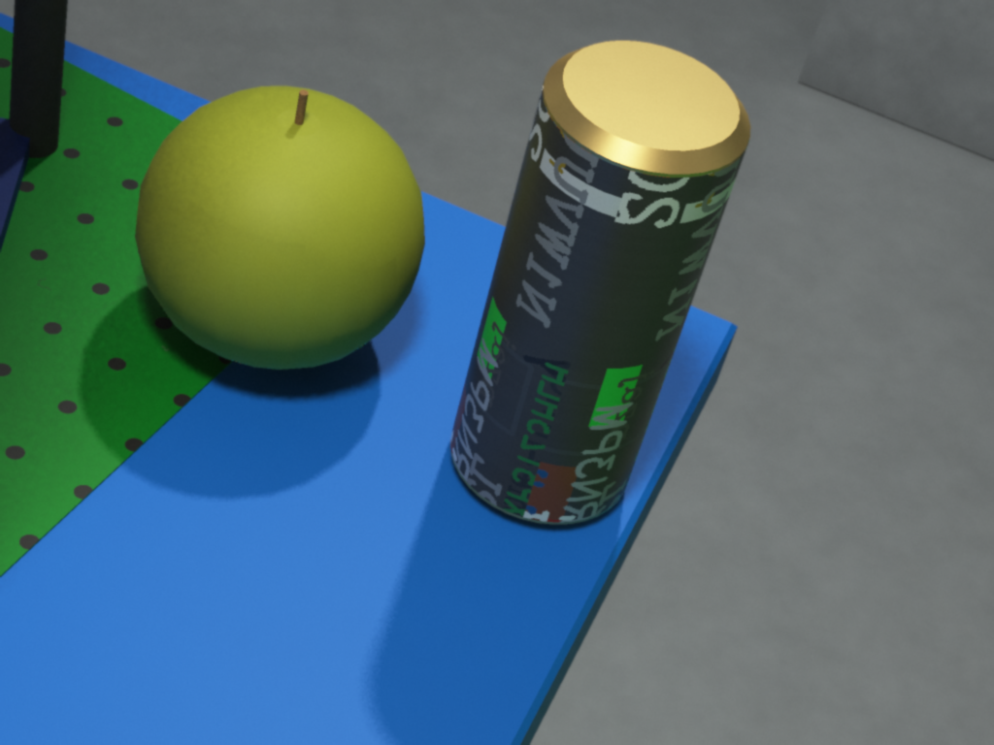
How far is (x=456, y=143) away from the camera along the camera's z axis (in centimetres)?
219.7

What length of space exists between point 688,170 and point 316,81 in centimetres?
177.8

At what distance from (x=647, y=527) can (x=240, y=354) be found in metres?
1.291

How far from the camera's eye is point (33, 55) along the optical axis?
61.8 centimetres

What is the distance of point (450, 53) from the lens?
2318 mm

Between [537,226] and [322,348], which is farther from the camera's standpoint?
[322,348]

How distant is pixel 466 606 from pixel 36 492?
0.119m

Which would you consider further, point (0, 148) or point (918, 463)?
point (918, 463)

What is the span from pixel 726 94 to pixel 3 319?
0.733 ft

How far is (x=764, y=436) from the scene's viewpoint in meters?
1.954

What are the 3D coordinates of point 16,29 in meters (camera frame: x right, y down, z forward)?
(-0.146, -0.104, 0.615)

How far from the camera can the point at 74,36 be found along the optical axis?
2.198 meters

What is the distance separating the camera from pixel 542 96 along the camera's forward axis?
500mm

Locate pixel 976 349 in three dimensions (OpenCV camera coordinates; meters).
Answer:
(0.500, -0.024, 2.117)

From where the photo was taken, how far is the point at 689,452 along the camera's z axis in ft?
6.288

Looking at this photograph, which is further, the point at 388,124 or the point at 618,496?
the point at 388,124

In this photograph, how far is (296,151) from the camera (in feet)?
1.808

